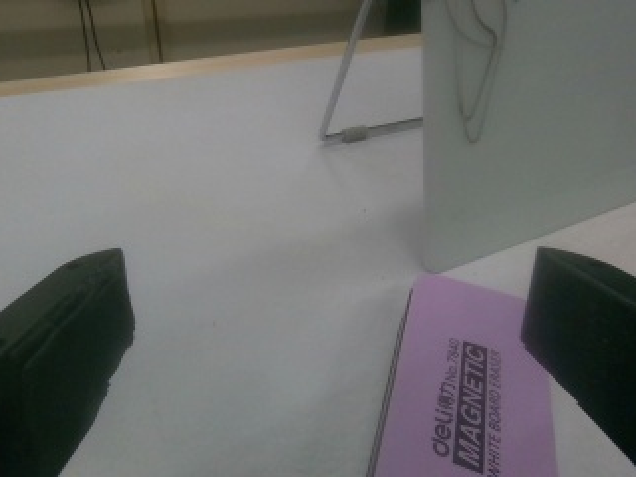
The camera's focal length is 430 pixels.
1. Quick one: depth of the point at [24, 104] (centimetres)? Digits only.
33
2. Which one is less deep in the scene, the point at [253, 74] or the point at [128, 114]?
point at [128, 114]
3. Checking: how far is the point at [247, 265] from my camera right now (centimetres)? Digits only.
22
